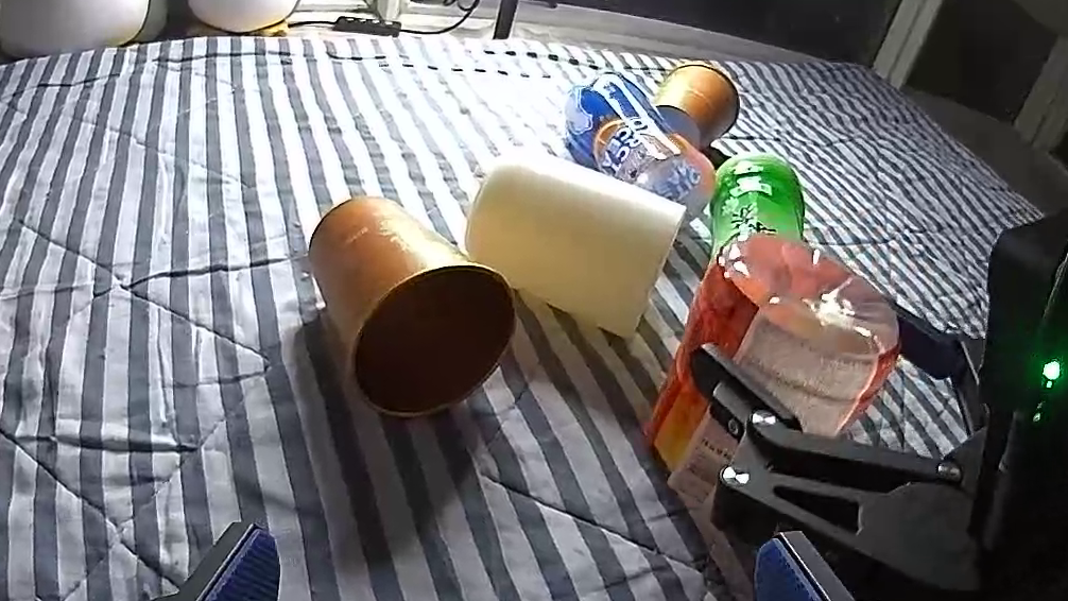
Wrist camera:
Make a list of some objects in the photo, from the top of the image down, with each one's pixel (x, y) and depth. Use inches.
brown paper cup: [700, 102]; 18.9 in
plastic bottle: [634, 151]; 15.5 in
green can: [758, 192]; 15.0 in
white cylinder: [595, 246]; 11.9 in
brown paper cup: [420, 325]; 11.2 in

